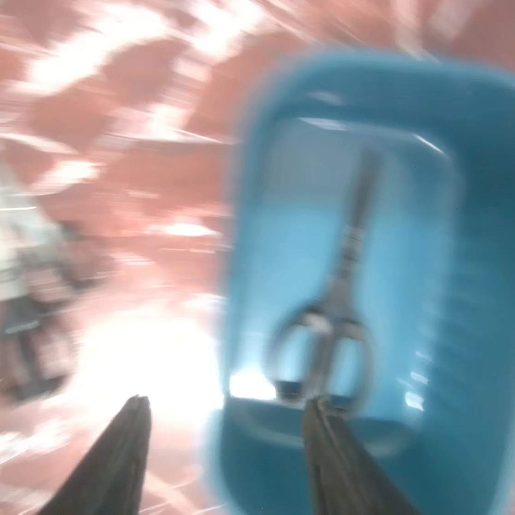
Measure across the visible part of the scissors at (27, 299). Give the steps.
Actual size ≈ 15.2 cm
Edge pixels: (7, 183), (44, 394)
Size in pixels = √((44 − 7)² + (394 − 183)²) = 214 px
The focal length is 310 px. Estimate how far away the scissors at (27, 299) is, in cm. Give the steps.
Distance = focal length × actual size / size in pixels = 310 × 15.2 / 214 = 22.0 cm
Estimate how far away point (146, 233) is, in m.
0.228
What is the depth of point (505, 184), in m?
0.187
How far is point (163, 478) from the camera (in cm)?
24.0
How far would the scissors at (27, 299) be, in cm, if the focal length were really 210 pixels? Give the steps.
Distance = focal length × actual size / size in pixels = 210 × 15.2 / 214 = 14.9 cm
